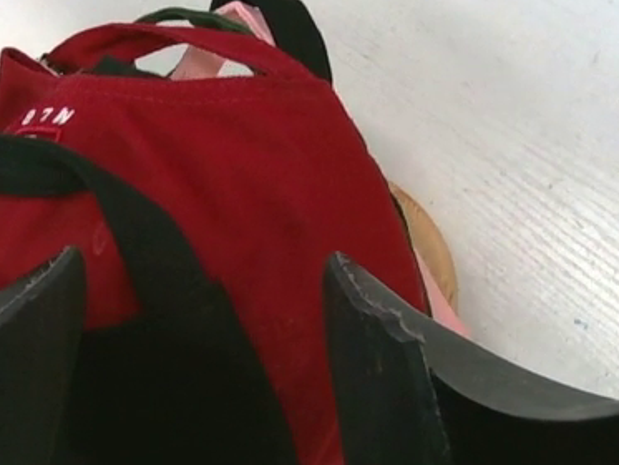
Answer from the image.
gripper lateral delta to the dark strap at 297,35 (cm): right 3
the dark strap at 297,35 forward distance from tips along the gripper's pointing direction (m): 0.09
